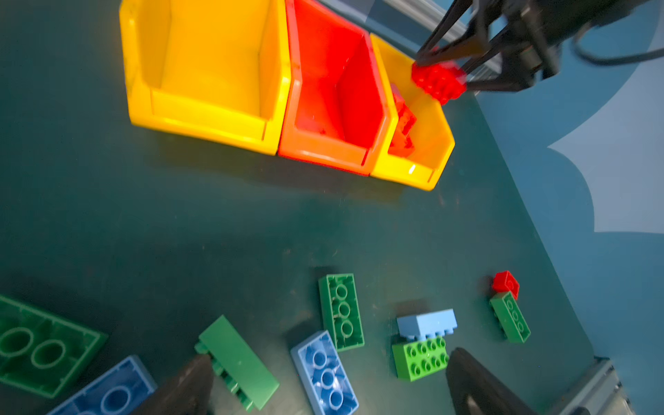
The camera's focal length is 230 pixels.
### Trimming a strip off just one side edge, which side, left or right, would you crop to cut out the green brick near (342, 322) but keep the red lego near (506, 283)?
left

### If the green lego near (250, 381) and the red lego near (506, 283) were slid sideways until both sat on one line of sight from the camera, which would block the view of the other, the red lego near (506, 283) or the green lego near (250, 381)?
the green lego

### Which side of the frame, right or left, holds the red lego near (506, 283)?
right

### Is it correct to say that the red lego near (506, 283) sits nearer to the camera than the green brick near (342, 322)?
no

